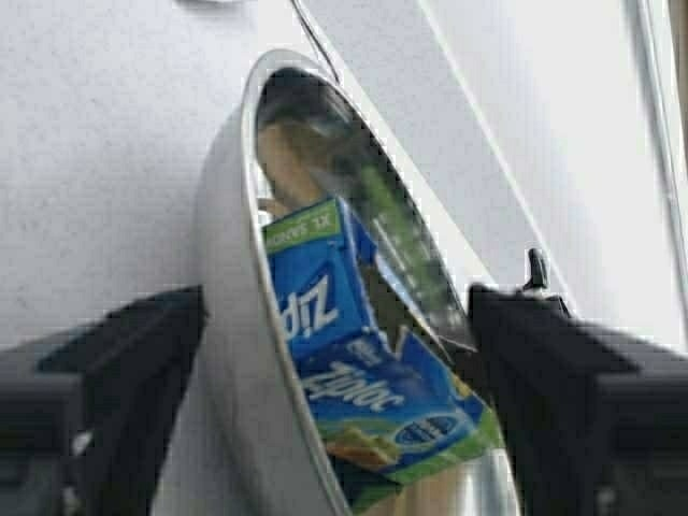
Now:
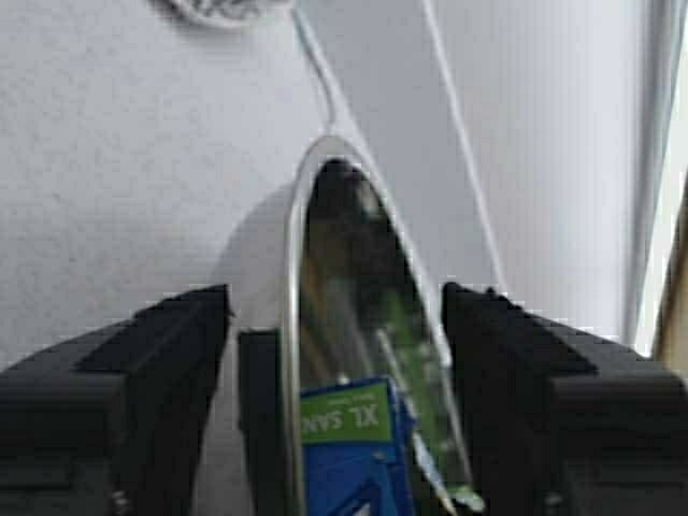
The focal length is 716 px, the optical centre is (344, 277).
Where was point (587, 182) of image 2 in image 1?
[599, 120]
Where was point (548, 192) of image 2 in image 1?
[563, 135]
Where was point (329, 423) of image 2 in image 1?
[298, 235]
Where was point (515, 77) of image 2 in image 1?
[501, 24]
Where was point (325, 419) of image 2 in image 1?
[295, 233]
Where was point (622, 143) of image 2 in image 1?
[625, 75]
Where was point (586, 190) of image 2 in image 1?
[600, 129]
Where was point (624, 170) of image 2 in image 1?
[633, 103]
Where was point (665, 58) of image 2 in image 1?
out of view
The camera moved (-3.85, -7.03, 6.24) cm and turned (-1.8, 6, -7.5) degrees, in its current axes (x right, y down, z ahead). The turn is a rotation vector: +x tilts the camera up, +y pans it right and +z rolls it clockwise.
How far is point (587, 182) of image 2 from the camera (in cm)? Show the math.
Same point in image 1: (599, 120)
Lens distortion: small
Without the rotation = (599, 120) rotated by (1.8, -6, 7.5) degrees = (538, 131)
Parallax in y = 131 − 182 = -51 px
Pixels from centre = 131 − 277 = -146 px
Depth = (focal length × move down − pixels from centre × move ahead) / parallax = (716 × (-7.03) − (-146) × 6.24) / (-51) = (-5033.48 − (-911.04)) / (-51) = -4122.44 / (-51) = 80.8 cm
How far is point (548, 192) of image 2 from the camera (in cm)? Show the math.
Same point in image 1: (563, 135)
Lens distortion: small
Without the rotation = (563, 135) rotated by (1.8, -6, 7.5) degrees = (502, 140)
Parallax in y = 140 − 192 = -52 px
Pixels from centre = 140 − 277 = -137 px
Depth = (focal length × move down − pixels from centre × move ahead) / parallax = (716 × (-7.03) − (-137) × 6.24) / (-52) = (-5033.48 − (-854.88)) / (-52) = -4178.6 / (-52) = 80.4 cm
